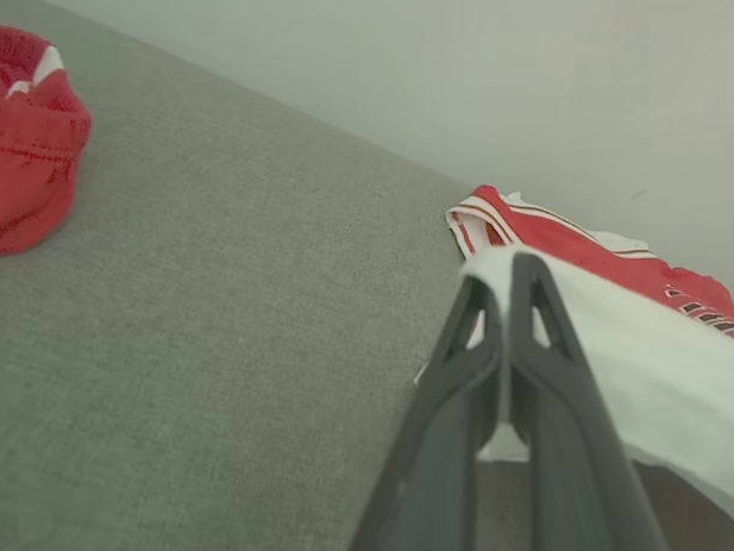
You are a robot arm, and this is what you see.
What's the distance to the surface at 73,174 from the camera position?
Roughly 242mm from the viewpoint.
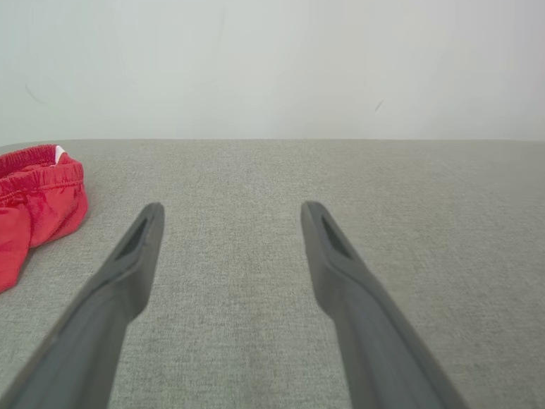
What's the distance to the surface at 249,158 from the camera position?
Roughly 382mm from the viewpoint.
